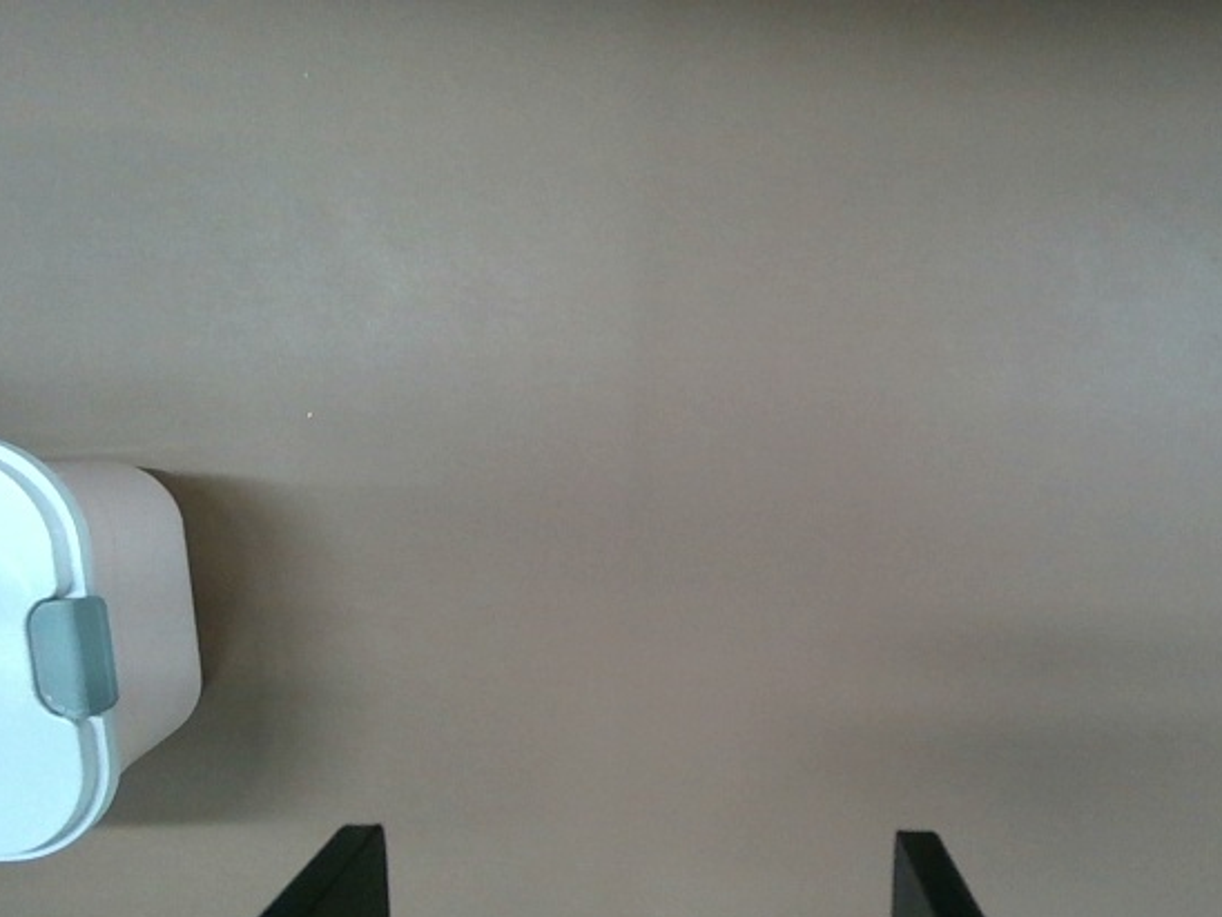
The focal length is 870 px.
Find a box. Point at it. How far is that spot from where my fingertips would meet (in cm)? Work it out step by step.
Where the fingertips would meet: pixel (648, 853), depth ~ 16.4 cm
Box: pixel (54, 672), depth ~ 46.0 cm
Forward = object depth - fingertip depth = 46.0 - 16.4 = 29.6 cm
Right of the fingertips ~ -33.9 cm
Down from the fingertips ~ 1.2 cm
Straight-line distance = sqrt(forward**2 + right**2 + down**2) = sqrt(29.6**2 + (-33.9)**2 + 1.2**2) = 45.0 cm
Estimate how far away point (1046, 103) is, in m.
0.556
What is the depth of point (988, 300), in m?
0.576
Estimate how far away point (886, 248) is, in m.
0.571
